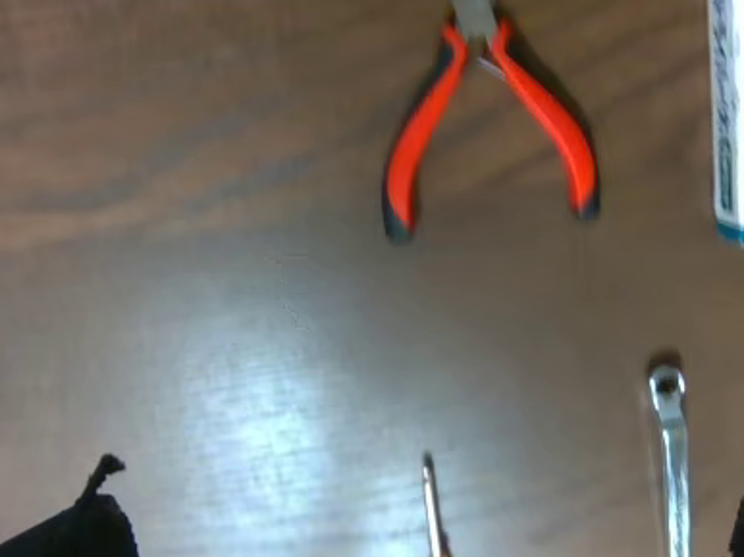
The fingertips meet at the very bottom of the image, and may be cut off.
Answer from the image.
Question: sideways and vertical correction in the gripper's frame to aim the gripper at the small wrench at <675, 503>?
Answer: right 11.9 centimeters, down 13.4 centimeters

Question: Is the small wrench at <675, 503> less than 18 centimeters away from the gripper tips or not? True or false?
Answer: false

